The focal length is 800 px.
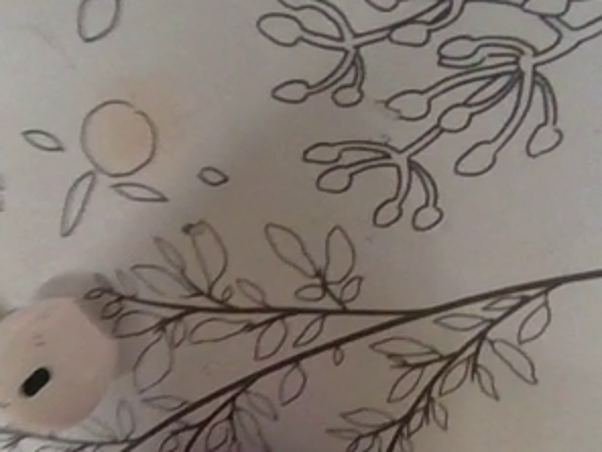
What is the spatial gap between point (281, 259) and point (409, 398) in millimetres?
23

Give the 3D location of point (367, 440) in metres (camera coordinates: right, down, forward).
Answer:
(0.008, 0.027, 0.099)

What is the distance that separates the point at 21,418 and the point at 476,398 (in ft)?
0.18

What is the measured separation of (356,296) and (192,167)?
0.95 inches

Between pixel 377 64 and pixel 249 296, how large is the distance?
30mm

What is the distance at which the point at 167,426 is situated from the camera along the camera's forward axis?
0.337 feet

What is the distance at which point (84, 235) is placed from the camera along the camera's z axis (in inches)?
3.75

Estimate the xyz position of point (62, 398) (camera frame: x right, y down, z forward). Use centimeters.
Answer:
(-2.8, 2.0, 9.0)

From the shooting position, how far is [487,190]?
8.7 cm

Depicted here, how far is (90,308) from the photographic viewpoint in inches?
3.87

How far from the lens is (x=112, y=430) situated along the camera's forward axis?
104 millimetres

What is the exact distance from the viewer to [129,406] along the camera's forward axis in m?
0.10

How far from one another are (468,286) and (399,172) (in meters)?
0.01

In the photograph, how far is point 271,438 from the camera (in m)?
0.10

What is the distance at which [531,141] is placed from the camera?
0.09 metres

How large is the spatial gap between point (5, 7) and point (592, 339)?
0.07m

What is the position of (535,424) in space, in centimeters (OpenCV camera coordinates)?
(2.7, 2.3, 9.5)

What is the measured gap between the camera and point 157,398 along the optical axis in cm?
10.1
